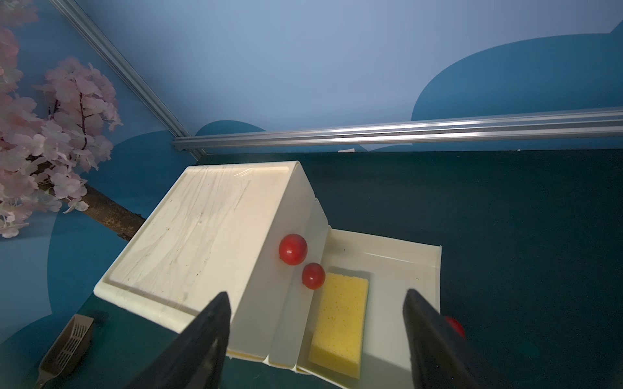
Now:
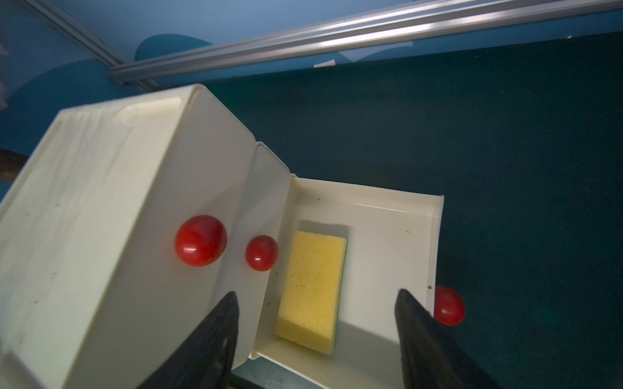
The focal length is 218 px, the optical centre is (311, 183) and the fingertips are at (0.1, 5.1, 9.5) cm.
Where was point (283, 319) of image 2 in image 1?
[316, 347]
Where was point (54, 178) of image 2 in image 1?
[191, 207]
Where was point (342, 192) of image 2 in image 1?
[364, 243]
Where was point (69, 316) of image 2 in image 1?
[227, 280]
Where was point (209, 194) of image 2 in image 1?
[295, 223]
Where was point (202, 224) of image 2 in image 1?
[296, 239]
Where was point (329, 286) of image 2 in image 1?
[356, 319]
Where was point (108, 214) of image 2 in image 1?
[243, 226]
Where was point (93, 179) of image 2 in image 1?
[226, 208]
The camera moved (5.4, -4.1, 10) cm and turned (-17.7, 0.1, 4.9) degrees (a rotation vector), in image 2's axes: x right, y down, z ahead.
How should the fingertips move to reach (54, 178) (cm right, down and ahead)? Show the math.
Match in image 1: (191, 207)
Lens distortion: small
Without the rotation = (191, 207) rotated by (17.7, -0.1, -4.9) degrees = (189, 149)
Disparity in x = 189 - 54 = 135 px
Pixels from centre = 189 - 311 = -122 px
Depth = (focal length * move right - pixels from centre * move ahead) / disparity = (218 * 5.4 - (-122) * 10) / 135 = (1177.2 - (-1220)) / 135 = 2397.2 / 135 = 17.8 cm
Right of the camera ~ -21.1 cm
Down from the camera ~ -0.3 cm
Offset = (right, down, depth) - fingertips = (-21.1, -0.3, 17.8) - (0.1, 5.1, 9.5) = (-21.2, -5.4, 8.3) cm
Is that point where the fingertips would close? no
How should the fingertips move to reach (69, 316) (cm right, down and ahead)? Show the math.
Match in image 1: (227, 280)
Lens distortion: small
Without the rotation = (227, 280) rotated by (17.7, -0.1, -4.9) degrees = (239, 213)
Disparity in x = 239 - 69 = 170 px
Pixels from centre = 239 - 311 = -72 px
Depth = (focal length * move right - pixels from centre * move ahead) / disparity = (218 * 5.4 - (-72) * 10) / 170 = (1177.2 - (-720)) / 170 = 1897.2 / 170 = 11.2 cm
Right of the camera ~ -12.4 cm
Down from the camera ~ 6.4 cm
Offset = (right, down, depth) - fingertips = (-12.4, 6.4, 11.2) - (0.1, 5.1, 9.5) = (-12.5, 1.3, 1.7) cm
Is that point where the fingertips would close? no
